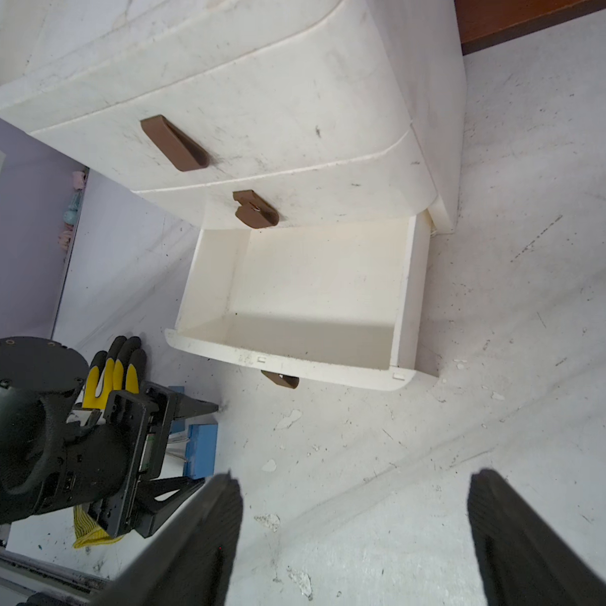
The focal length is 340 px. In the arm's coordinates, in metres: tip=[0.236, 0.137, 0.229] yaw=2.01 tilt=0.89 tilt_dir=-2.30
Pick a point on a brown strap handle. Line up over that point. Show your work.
Brown strap handle: pixel (186, 154)
Spot straight below the gripper: (466, 445)
Error right in the picture: about -0.115 m
Error up in the picture: about 0.157 m
Picture right, in the arm's axes = (cos(yaw), sin(yaw)) = (cos(2.01), sin(2.01)) = (-0.425, 0.905)
Picture up, in the arm's axes = (-sin(yaw), cos(yaw)) = (-0.905, -0.425)
Move = error right * picture right + error up * picture up = -0.115 * (-0.425, 0.905) + 0.157 * (-0.905, -0.425) = (-0.093, -0.171) m
New position = tip + move = (0.236, 0.137) + (-0.093, -0.171) = (0.143, -0.034) m
Distance to move = sqrt((-0.093)^2 + (-0.171)^2) = 0.195 m
Lined up before the move (within 0.02 m)? 0.195 >= 0.02, so no
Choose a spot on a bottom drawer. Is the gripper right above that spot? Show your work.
Bottom drawer: pixel (301, 301)
Spot straight below the gripper: (466, 445)
Error right in the picture: about -0.166 m
Error up in the picture: about 0.136 m
Picture right, in the arm's axes = (cos(yaw), sin(yaw)) = (cos(2.01), sin(2.01)) = (-0.425, 0.905)
Picture up, in the arm's axes = (-sin(yaw), cos(yaw)) = (-0.905, -0.425)
Move = error right * picture right + error up * picture up = -0.166 * (-0.425, 0.905) + 0.136 * (-0.905, -0.425) = (-0.053, -0.208) m
New position = tip + move = (0.236, 0.137) + (-0.053, -0.208) = (0.183, -0.071) m
Distance to move = sqrt((-0.053)^2 + (-0.208)^2) = 0.215 m
Lined up (within 0.02 m)? 0.215 >= 0.02, so no
